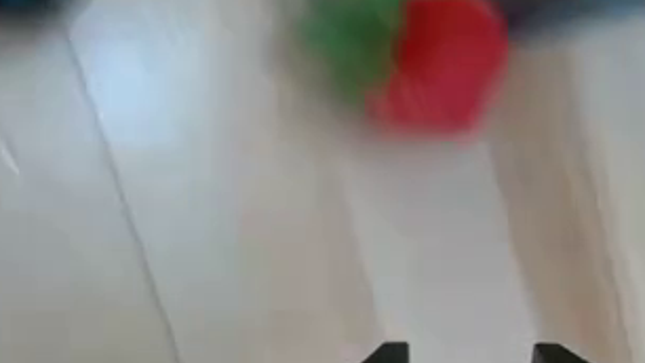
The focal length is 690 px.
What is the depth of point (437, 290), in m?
0.158
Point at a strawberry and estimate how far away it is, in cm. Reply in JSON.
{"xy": [445, 60], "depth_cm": 13.7}
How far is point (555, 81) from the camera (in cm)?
18.1
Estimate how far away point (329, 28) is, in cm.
14.3
